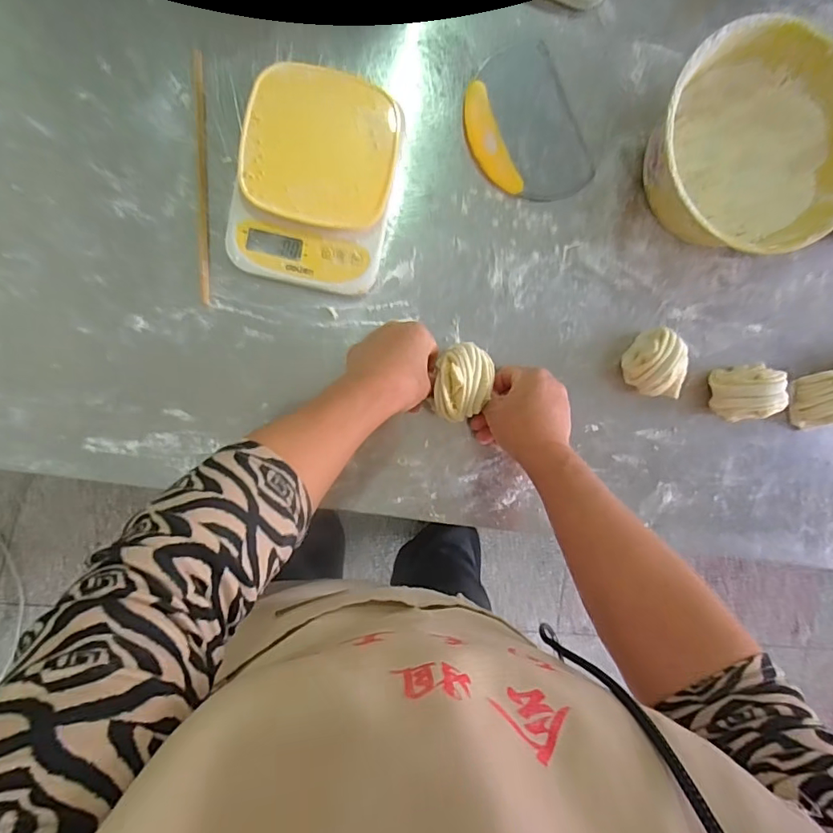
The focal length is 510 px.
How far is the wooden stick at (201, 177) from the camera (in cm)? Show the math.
Opposite edges: (196, 49), (206, 306)
Actual span: about 24.9 cm
Span in pixels = sqrt((206 - 196)^2 + (306 - 49)^2) = 257 px
Distance = focal length * actual span / span in pixels = 510 * 24.9 / 257 = 49.4 cm
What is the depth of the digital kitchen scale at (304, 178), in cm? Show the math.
Opposite edges: (334, 69), (294, 285)
Actual span: about 21.3 cm
Span in pixels = sqrt((334 - 294)^2 + (285 - 69)^2) = 220 px
Distance = focal length * actual span / span in pixels = 510 * 21.3 / 220 = 49.4 cm
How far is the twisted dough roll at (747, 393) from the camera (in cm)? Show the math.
Opposite edges: (709, 393), (788, 393)
Actual span: about 8.5 cm
Span in pixels = 788 - 709 = 79 px
Distance = focal length * actual span / span in pixels = 510 * 8.5 / 79 = 54.9 cm
